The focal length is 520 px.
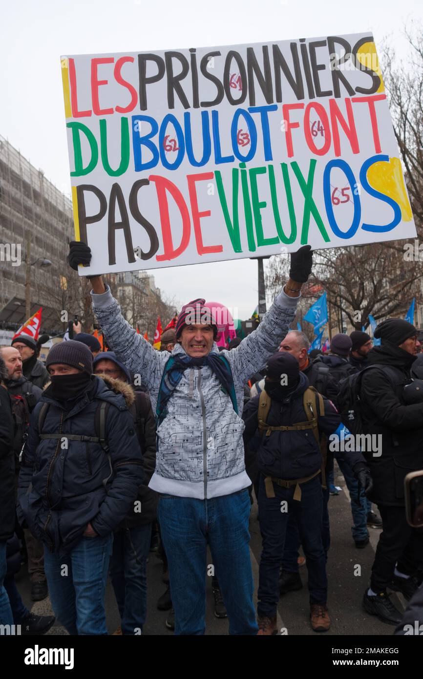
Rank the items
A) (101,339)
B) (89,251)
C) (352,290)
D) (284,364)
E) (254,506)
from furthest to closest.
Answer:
1. (352,290)
2. (101,339)
3. (254,506)
4. (284,364)
5. (89,251)

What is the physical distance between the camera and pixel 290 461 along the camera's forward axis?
347 cm

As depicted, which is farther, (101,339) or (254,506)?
(101,339)

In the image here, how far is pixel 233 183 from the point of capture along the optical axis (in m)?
2.85

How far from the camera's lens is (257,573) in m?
4.36

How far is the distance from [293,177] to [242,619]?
2298 millimetres

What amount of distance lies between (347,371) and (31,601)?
12.1 ft

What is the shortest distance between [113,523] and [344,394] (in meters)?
2.07

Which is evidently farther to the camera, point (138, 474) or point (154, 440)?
point (154, 440)

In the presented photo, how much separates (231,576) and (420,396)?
6.09ft

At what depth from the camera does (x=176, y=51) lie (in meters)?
2.94

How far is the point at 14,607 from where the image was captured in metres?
3.47

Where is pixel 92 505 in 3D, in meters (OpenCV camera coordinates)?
(-0.61, 0.85, 2.65)

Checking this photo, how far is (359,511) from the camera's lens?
4816 millimetres

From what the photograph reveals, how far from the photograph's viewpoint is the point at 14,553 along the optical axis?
3246mm

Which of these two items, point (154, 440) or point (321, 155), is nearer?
point (321, 155)

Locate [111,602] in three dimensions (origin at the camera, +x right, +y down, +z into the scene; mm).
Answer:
(-766, 2017, 3986)

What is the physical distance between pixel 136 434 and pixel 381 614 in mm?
2138

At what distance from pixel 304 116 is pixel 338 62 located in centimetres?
37

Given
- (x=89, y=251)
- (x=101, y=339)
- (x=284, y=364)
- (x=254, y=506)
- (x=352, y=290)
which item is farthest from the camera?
(x=352, y=290)

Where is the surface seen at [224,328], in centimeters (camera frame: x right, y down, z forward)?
(16, -13, 637)

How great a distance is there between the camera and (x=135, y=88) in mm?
2912

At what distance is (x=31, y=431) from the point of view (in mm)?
2873
